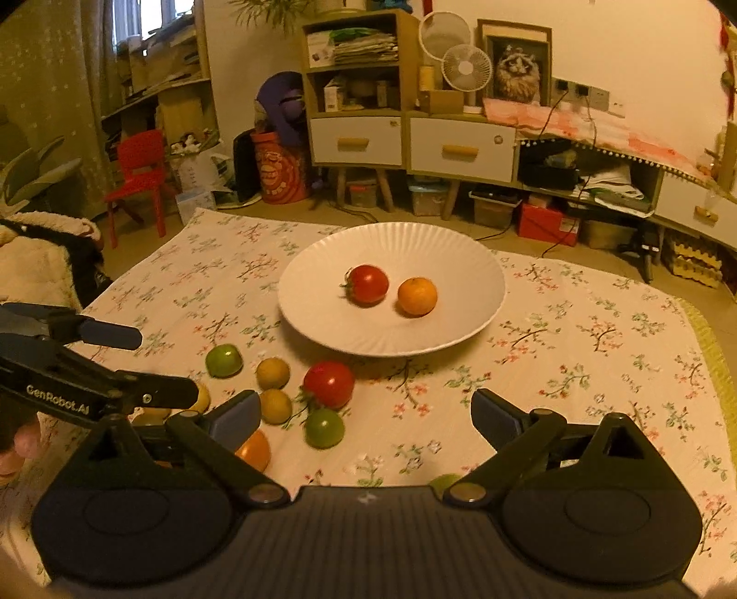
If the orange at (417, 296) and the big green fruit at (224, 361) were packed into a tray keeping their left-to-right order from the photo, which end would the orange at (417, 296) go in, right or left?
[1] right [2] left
1

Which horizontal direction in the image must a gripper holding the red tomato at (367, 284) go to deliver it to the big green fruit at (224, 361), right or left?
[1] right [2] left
2

